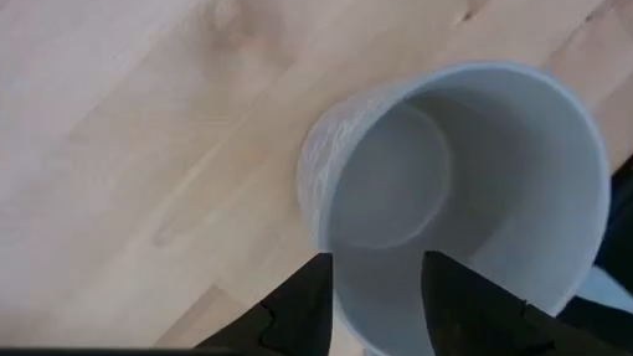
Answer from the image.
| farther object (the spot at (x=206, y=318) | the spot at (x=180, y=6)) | the spot at (x=206, y=318) |
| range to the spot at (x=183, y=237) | 20cm |
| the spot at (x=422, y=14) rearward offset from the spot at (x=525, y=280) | 4cm |
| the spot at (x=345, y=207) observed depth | 21cm |
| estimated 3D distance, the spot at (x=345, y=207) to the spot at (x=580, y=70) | 16cm |
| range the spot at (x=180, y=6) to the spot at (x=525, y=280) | 19cm |
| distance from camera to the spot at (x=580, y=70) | 23cm |
